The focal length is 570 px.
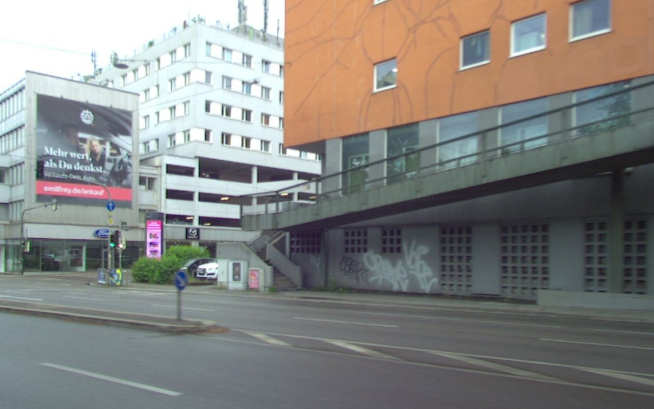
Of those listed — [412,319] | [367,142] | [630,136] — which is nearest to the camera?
[412,319]

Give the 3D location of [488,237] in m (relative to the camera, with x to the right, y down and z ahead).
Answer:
(6.16, 1.27, 23.00)

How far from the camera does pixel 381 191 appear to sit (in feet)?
73.2

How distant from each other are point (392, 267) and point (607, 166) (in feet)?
32.4

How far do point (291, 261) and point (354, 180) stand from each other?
8368mm

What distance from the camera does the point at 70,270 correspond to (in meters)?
57.3

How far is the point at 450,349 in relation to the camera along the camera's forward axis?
9082mm

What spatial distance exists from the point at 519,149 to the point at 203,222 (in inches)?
2356

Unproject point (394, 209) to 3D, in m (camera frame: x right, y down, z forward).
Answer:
(2.61, 0.22, 23.09)

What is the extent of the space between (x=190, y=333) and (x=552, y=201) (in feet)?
50.1

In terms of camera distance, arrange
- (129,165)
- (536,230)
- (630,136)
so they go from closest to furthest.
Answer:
1. (630,136)
2. (536,230)
3. (129,165)

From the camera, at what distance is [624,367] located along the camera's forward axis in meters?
7.81

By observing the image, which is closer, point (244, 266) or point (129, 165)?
point (244, 266)

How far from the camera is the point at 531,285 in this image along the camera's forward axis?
71.5 feet

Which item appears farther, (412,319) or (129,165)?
(129,165)

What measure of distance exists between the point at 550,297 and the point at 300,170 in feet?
193

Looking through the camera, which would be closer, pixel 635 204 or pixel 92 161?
pixel 635 204

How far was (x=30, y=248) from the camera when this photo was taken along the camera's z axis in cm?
5077

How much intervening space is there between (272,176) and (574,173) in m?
61.8

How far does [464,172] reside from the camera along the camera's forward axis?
20102mm

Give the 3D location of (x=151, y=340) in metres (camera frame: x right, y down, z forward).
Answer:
(-3.18, 2.39, 9.93)

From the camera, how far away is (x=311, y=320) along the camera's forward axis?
14.3 m

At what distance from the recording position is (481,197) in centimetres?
2240
